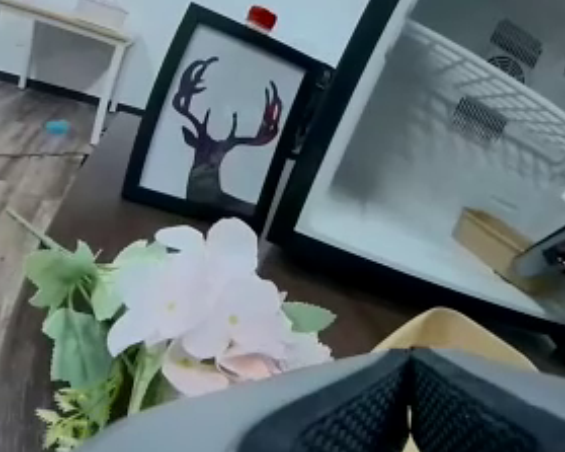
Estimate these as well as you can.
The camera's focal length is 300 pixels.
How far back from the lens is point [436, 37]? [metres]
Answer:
0.227 m
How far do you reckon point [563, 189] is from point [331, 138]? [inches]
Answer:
16.1 in
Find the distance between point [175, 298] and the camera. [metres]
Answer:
0.106 m
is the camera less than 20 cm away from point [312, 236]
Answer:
No
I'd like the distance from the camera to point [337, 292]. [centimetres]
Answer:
30.4 cm
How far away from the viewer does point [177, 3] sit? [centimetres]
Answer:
248.0 cm
